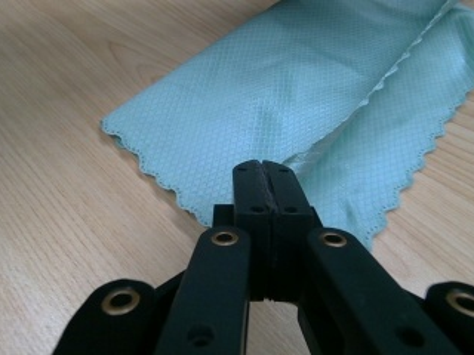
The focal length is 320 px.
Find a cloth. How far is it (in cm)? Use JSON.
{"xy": [325, 92], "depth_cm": 17.3}
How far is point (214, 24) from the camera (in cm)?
21.2
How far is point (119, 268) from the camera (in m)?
0.117
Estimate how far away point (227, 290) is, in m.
0.056
